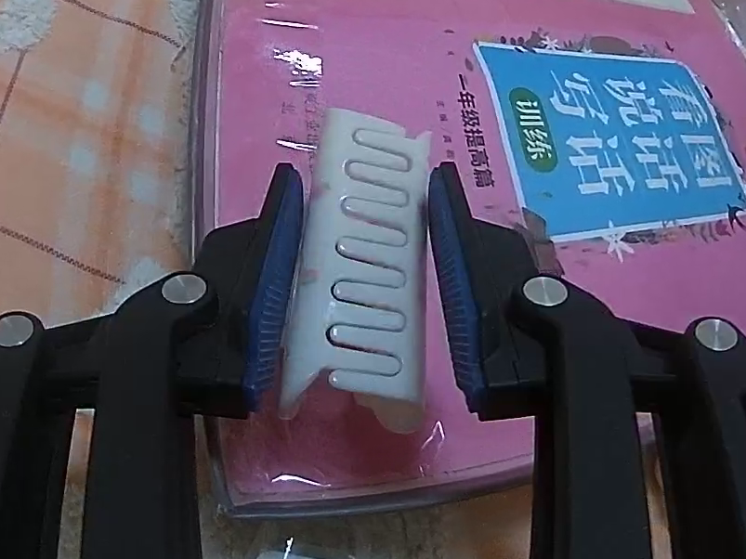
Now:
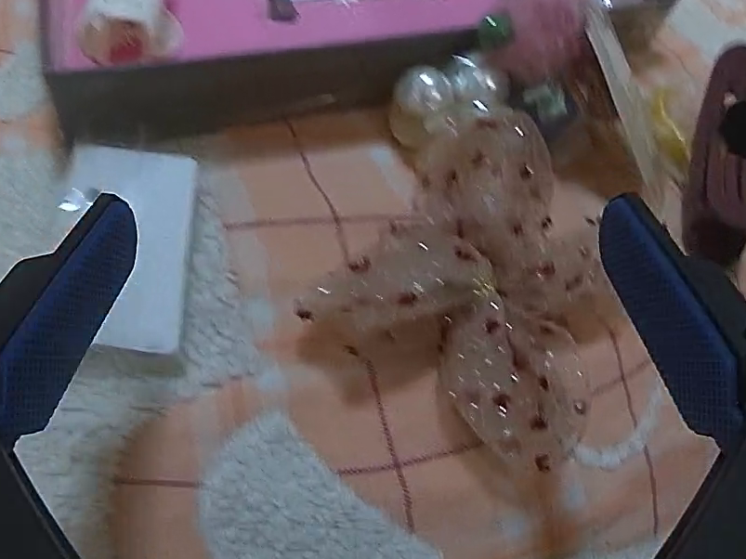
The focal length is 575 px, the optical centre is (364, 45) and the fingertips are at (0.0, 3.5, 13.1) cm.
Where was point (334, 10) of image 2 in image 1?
[606, 266]
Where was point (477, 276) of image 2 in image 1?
out of view
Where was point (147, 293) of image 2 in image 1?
out of view
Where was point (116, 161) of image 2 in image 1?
out of view
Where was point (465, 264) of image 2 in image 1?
out of view
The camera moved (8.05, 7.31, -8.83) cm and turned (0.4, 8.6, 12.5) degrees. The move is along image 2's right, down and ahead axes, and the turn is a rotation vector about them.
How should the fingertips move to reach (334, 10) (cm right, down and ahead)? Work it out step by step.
In image 1: (606, 266)
Lens distortion: too large to triangulate
Depth ~ 26.3 cm
Right of the camera = (x - centre x) * depth / focal length = (334 - 364) * 26.3 / 575 = -1.4 cm
Down from the camera = (y - centre y) * depth / focal length = (10 - 45) * 26.3 / 575 = -1.6 cm
Offset = (right, down, depth) - fingertips = (-1.4, -1.6, 26.3) - (0.0, 3.5, 13.1) = (-1.4, -5.1, 13.2) cm
Between the fingers? no
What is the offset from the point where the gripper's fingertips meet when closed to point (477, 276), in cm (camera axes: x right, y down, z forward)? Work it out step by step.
In image 1: out of view, so can't triangulate
Depth ~ 14.1 cm
Right of the camera ~ 3.0 cm
Down from the camera ~ 6.1 cm
Offset = (right, down, depth) - fingertips = (3.0, 6.1, 14.1) - (0.0, 3.5, 13.1) = (3.0, 2.6, 1.0) cm
Between the fingers? no
